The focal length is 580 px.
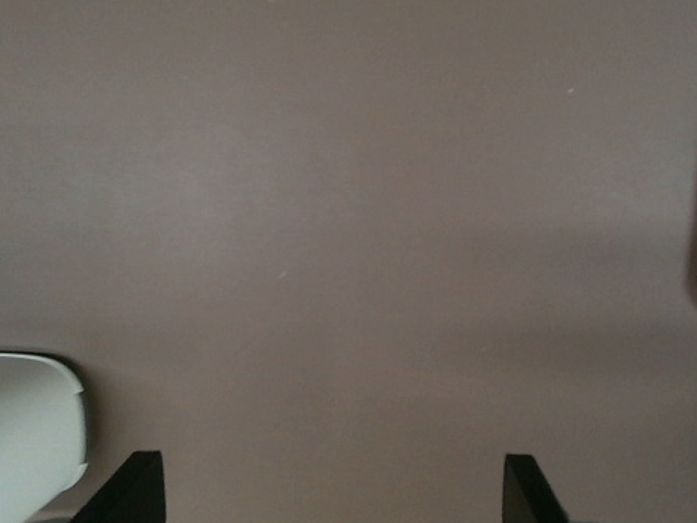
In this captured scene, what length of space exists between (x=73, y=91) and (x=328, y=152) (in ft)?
0.79

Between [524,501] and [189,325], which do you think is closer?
[524,501]

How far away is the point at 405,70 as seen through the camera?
1.686ft

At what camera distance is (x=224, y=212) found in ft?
1.75

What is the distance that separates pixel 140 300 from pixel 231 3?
11.14 inches

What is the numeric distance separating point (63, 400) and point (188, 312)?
5.25 inches

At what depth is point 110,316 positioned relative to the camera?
1.804ft

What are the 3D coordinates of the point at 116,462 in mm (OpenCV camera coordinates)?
(-223, 194, 560)

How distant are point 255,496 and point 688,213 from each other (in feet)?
1.57

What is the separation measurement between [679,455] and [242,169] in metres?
0.48

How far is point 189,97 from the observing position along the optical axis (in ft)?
1.74

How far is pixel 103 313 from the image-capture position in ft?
1.81

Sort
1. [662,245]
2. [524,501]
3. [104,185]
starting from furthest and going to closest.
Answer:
1. [104,185]
2. [662,245]
3. [524,501]

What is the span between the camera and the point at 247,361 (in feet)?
1.78

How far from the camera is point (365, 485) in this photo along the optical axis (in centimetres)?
54.2

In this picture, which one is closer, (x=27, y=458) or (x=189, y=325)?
(x=27, y=458)

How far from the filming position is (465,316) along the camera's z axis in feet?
1.72

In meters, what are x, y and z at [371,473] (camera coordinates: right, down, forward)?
(0.022, 0.200, 0.540)

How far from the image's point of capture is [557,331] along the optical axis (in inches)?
20.42

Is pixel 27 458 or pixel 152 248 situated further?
pixel 152 248

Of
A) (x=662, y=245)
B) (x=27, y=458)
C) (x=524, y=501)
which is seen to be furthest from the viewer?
(x=662, y=245)

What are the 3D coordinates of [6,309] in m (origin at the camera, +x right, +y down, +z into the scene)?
(-0.325, 0.046, 0.557)

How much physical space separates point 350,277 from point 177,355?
0.18 meters
